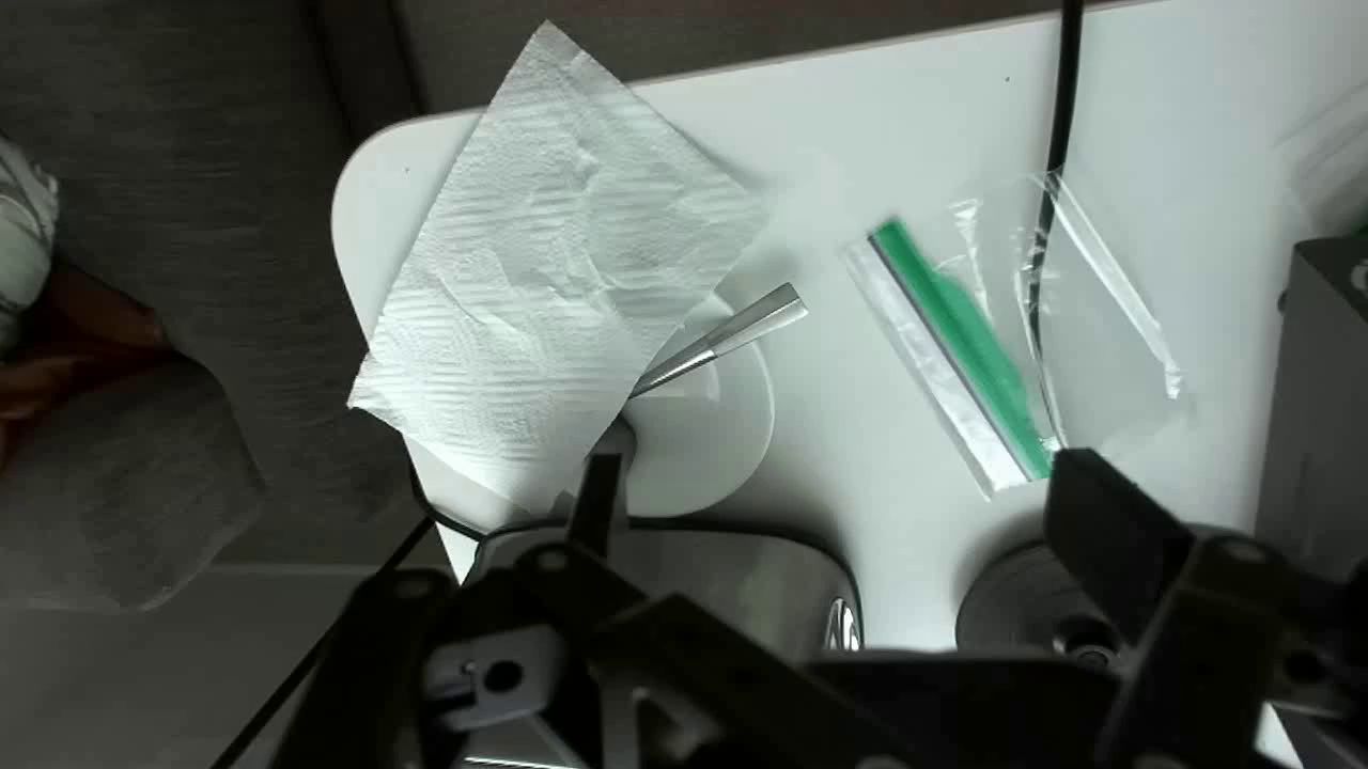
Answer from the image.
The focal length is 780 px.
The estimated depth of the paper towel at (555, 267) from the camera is 43.6 cm.
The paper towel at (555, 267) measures 15.9 cm across.
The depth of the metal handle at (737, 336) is 42.9 cm.
